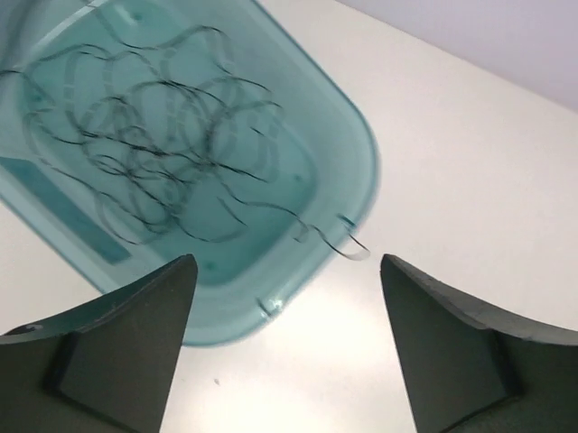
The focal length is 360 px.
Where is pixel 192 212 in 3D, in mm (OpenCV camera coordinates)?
(-99, -10, 356)

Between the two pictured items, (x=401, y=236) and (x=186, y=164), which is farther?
(x=401, y=236)

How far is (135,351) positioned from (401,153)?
360 millimetres

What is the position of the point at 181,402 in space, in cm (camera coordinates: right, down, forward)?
(-10.8, 17.8, 34.6)

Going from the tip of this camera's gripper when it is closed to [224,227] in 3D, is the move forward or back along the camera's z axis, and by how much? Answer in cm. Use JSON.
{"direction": "forward", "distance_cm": 21.1}

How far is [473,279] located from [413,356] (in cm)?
32.7

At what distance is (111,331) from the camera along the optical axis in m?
0.082

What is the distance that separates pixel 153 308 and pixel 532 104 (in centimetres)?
48.8

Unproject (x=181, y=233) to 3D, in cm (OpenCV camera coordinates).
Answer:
(-11.0, 1.1, 35.4)

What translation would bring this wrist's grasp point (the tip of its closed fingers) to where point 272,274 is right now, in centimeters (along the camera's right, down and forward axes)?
(-1.5, 2.8, 15.4)

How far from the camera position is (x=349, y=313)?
1.227 feet

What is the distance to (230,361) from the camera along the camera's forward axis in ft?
1.164

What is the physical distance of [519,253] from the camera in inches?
15.97

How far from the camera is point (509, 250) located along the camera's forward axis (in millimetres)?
404

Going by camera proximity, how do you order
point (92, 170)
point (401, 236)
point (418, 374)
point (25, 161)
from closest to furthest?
point (418, 374)
point (25, 161)
point (92, 170)
point (401, 236)

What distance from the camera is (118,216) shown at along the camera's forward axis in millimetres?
346

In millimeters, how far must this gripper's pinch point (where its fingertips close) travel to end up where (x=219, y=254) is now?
223

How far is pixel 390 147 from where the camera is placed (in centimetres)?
39.3

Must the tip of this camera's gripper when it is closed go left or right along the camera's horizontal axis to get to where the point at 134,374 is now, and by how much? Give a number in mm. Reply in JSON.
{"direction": "left", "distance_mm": 40}

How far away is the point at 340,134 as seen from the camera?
309 millimetres

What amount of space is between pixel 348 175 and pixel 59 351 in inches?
10.77

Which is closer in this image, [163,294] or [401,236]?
[163,294]

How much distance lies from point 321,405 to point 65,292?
0.278 meters

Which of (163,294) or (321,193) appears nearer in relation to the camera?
(163,294)

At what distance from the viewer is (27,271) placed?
33.5 cm

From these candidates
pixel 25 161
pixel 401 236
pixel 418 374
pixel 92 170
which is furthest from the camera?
pixel 401 236

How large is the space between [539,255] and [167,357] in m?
0.441
